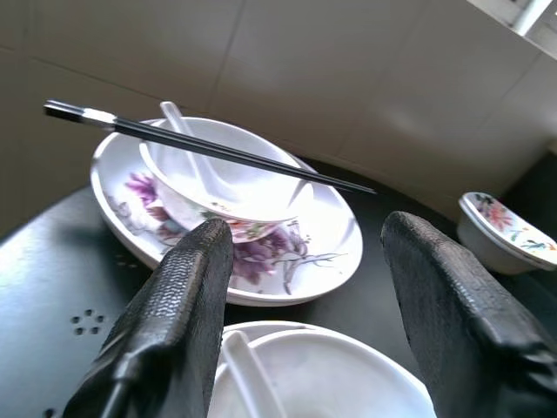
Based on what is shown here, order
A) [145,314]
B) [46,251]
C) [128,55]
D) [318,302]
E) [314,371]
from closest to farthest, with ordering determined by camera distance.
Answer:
[145,314]
[314,371]
[46,251]
[318,302]
[128,55]

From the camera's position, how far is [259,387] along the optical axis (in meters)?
0.151

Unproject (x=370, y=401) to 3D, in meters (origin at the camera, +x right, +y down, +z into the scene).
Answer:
(0.045, 0.097, 0.175)

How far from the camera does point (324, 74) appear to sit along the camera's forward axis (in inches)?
17.29

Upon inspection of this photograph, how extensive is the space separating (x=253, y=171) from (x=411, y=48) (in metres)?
0.277

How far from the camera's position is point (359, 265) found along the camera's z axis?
333 mm

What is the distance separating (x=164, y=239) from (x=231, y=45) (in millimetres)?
256

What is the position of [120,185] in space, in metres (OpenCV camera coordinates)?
(-0.115, -0.014, 0.258)

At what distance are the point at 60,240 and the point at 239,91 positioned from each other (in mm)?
280

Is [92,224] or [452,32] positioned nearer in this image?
[92,224]

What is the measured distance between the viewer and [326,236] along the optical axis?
0.316 metres

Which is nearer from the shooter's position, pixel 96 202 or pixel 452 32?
pixel 96 202

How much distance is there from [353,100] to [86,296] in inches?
15.25

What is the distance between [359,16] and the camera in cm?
40.2

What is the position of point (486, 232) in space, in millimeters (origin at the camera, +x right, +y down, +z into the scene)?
(253, 34, 429)

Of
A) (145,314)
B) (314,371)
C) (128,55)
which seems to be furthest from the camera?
(128,55)

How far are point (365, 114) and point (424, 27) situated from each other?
121mm

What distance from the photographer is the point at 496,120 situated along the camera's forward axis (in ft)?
1.733

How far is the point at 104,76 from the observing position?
402 millimetres

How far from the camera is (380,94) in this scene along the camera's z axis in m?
0.469

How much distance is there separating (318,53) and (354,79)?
0.060 meters

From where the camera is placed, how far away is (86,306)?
7.95 inches

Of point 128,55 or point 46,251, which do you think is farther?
point 128,55
